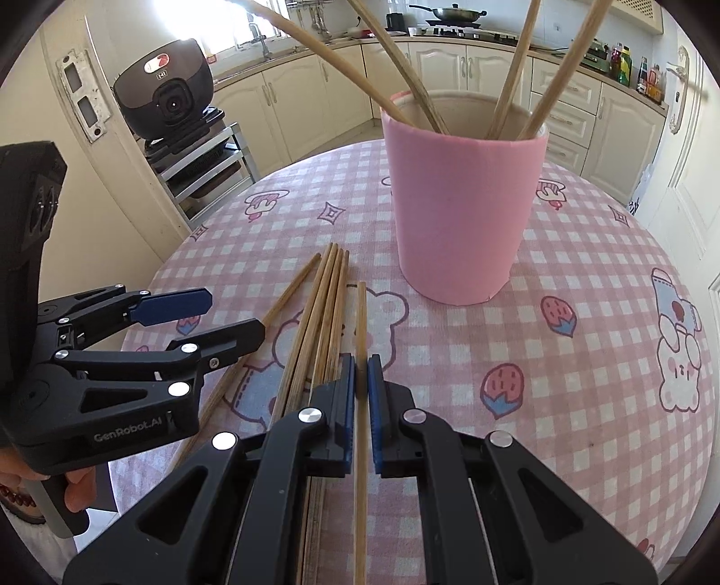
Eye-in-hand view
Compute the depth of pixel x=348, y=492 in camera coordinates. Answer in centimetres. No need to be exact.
I'd say 11 cm.
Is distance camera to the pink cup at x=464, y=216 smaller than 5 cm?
No
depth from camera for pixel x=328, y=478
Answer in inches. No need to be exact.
Estimated at 5 in.
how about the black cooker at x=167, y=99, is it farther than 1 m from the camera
No
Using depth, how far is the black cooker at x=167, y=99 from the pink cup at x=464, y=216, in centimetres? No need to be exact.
Estimated: 80 cm.
